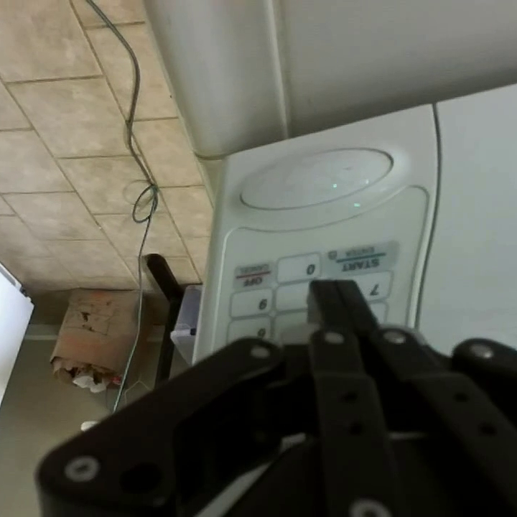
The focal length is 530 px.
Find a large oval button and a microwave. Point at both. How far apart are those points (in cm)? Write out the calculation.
Large oval button: pixel (308, 180), depth ≈ 21.5 cm
Microwave: pixel (493, 203), depth ≈ 18.2 cm
Difference in the image plane ≈ 6.1 cm
Depth difference = 21.5 - 18.2 = 3.3 cm
Straight-line distance = √(difference in the image plane² + depth difference²) = √(6.1² + 3.3²) = 6.9 cm
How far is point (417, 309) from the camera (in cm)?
17.3
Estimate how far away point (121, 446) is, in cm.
9.0
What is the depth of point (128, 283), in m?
2.539
